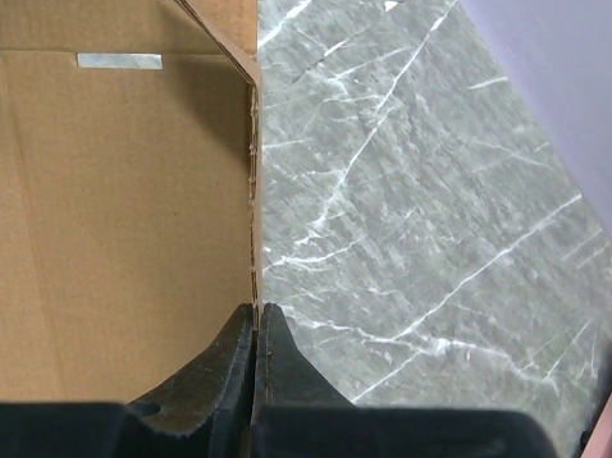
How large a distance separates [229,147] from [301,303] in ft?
0.647

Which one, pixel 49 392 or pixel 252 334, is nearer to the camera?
pixel 252 334

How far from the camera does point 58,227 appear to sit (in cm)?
16.9

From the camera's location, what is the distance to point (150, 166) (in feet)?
0.526

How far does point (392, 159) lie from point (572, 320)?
0.825ft

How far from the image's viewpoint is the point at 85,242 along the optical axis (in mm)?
169

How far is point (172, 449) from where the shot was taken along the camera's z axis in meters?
0.043

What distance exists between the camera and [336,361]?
34.3cm

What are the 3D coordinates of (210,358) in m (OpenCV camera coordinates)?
(-0.019, 0.026, 0.097)

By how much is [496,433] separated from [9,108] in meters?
0.173

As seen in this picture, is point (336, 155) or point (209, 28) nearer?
point (209, 28)

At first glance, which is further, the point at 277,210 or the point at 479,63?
the point at 479,63

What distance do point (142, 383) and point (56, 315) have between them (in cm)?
4.0

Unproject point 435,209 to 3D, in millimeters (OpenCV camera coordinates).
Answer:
(107, -16, 428)

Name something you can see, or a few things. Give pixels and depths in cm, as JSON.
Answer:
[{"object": "paper box", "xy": [49, 206], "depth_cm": 16.7}]

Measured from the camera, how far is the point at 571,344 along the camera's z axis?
1.598 feet

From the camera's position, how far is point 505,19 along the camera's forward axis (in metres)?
0.515

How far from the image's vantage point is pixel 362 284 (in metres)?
0.369
